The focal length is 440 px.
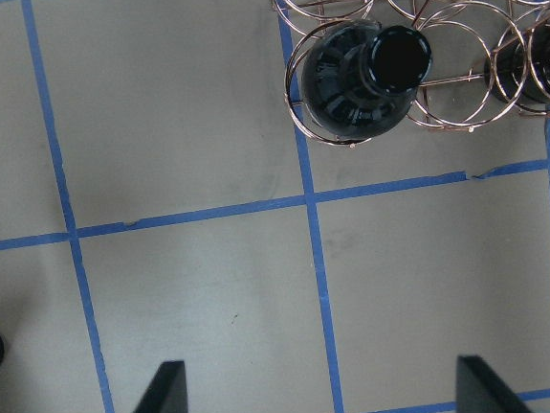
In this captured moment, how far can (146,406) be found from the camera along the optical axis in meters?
0.117

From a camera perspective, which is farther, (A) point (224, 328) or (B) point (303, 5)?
(A) point (224, 328)

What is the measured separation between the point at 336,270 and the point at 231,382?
0.164 meters

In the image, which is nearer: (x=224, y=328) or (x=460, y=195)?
(x=460, y=195)

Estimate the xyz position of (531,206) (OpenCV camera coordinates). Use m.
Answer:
(0.252, 0.000, 0.426)

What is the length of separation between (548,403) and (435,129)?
31.1cm

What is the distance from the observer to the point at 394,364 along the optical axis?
0.457 meters

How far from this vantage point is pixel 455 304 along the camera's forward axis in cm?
44.4

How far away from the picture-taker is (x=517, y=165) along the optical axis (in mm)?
421

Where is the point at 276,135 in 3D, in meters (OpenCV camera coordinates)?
(0.002, -0.069, 0.431)

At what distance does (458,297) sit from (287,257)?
17.8cm

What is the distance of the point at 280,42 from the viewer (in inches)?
16.47

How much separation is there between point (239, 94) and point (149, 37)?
10.1 centimetres

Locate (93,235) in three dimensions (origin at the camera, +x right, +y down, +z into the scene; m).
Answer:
(-0.185, 0.029, 0.457)

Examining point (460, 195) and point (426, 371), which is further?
point (426, 371)

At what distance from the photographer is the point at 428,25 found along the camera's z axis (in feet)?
1.311

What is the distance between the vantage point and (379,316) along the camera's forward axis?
451 mm

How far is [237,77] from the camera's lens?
42.5cm

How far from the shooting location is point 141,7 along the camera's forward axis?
42.1 centimetres

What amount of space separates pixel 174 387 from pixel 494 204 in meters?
0.388

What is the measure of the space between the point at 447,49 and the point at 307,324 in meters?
0.302
